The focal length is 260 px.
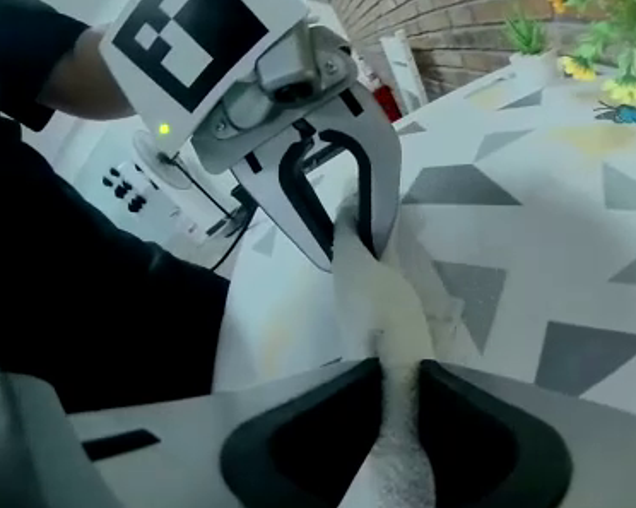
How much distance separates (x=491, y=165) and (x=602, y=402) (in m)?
0.21

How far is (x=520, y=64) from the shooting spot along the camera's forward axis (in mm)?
219

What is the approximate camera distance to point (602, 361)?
2.74 inches

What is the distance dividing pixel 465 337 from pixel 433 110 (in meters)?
0.37

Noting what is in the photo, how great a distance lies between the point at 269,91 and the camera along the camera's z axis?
10.7 centimetres

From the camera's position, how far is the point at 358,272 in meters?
0.15

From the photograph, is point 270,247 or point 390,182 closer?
point 390,182

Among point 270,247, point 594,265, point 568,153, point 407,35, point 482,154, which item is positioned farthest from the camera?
point 407,35

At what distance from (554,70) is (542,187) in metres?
0.24

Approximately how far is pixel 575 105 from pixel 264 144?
324 mm

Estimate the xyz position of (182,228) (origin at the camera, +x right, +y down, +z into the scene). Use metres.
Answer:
(-1.892, -0.332, 3.624)

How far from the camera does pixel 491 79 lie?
0.31 m

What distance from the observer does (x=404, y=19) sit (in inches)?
26.97

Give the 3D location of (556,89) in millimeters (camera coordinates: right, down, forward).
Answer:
(287, -217, 198)

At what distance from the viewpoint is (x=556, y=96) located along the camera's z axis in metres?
0.19

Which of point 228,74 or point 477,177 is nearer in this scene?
point 228,74

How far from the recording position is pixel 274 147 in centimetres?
14.8

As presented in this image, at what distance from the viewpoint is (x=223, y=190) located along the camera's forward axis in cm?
321.5

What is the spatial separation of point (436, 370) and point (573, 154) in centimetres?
22.0

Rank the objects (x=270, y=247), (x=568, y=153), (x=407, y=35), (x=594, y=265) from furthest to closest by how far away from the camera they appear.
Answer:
1. (x=407, y=35)
2. (x=270, y=247)
3. (x=568, y=153)
4. (x=594, y=265)

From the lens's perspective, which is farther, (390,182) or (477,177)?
(477,177)

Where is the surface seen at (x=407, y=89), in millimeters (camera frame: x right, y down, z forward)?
(333, -686, 908)

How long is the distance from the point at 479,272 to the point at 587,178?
0.398 feet
